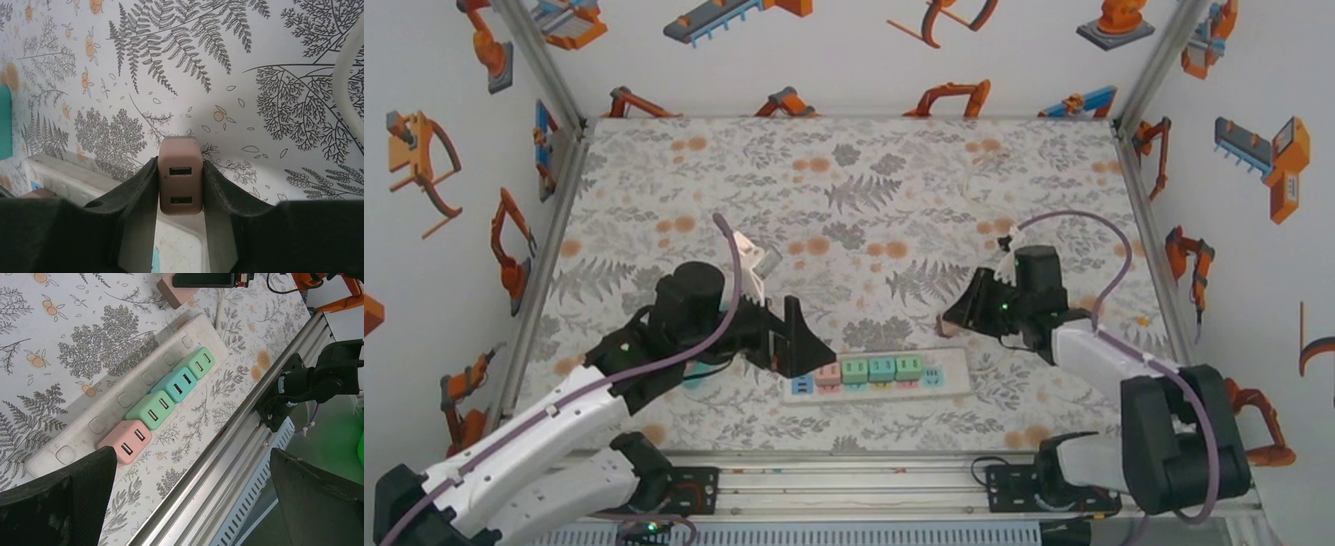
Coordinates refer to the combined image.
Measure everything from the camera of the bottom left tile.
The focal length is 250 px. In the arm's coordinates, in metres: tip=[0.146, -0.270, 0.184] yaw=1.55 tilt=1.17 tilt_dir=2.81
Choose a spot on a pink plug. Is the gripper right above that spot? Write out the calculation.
Pink plug: pixel (129, 441)
Going straight down, the gripper lands at: (128, 458)
Offset right in the image ≈ 0.000 m
Offset up in the image ≈ 0.016 m
Image right, in the arm's axes = (cos(yaw), sin(yaw)) = (cos(1.55), sin(1.55)) = (0.021, 1.000)
Image up, in the arm's axes = (-sin(yaw), cos(yaw)) = (-1.000, 0.021)
Move = offset right × image right + offset up × image up = 0.000 × (0.021, 1.000) + 0.016 × (-1.000, 0.021) = (-0.016, 0.000) m
New position = tip + move = (0.146, -0.270) + (-0.016, 0.000) = (0.130, -0.270) m
Distance to move = √((-0.016)² + 0.000²) = 0.016 m
Lined up (within 0.02 m)? 0.016 < 0.02, so yes
